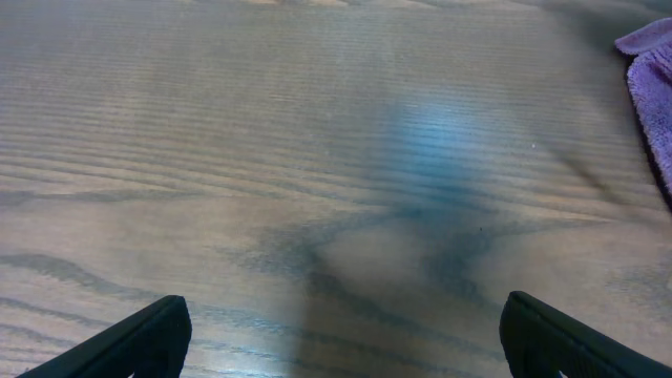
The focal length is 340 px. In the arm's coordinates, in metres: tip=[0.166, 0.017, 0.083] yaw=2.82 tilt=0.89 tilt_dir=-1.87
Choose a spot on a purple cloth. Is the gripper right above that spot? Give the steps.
Purple cloth: pixel (647, 43)
Where the gripper would land: (341, 328)
Gap right in the image ≈ 0.223 m
Gap up in the image ≈ 0.194 m
Image right, in the arm's axes = (cos(yaw), sin(yaw)) = (cos(2.82), sin(2.82)) = (-0.949, 0.316)
Image up, in the arm's axes = (-sin(yaw), cos(yaw)) = (-0.316, -0.949)
Move = gap right × image right + gap up × image up = 0.223 × (-0.949, 0.316) + 0.194 × (-0.316, -0.949) = (-0.273, -0.114) m
Goal = tip + move = (0.166, 0.017) + (-0.273, -0.114) = (-0.107, -0.097) m
Length of the move = √((-0.273)² + (-0.114)²) = 0.296 m
Lined up (within 0.02 m)? 0.296 ≥ 0.02, so no
